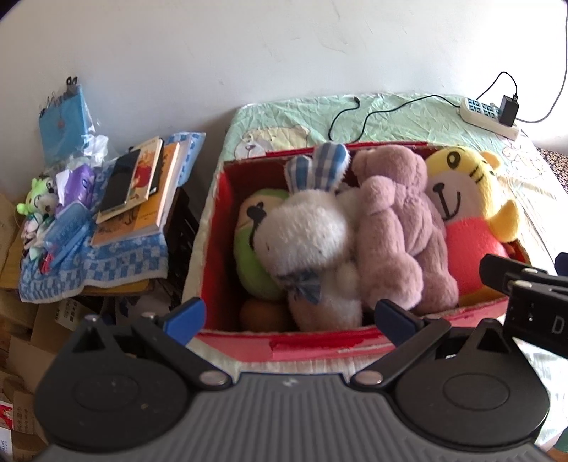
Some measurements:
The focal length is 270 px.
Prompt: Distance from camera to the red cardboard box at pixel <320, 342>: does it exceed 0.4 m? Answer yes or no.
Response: No

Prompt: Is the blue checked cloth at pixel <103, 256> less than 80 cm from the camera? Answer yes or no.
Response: Yes

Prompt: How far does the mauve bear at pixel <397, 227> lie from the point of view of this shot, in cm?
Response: 17.7 cm

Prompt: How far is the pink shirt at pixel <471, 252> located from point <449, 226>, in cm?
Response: 3.2 cm

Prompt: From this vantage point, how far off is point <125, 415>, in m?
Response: 0.039 m

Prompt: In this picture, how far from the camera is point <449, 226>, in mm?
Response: 211 mm

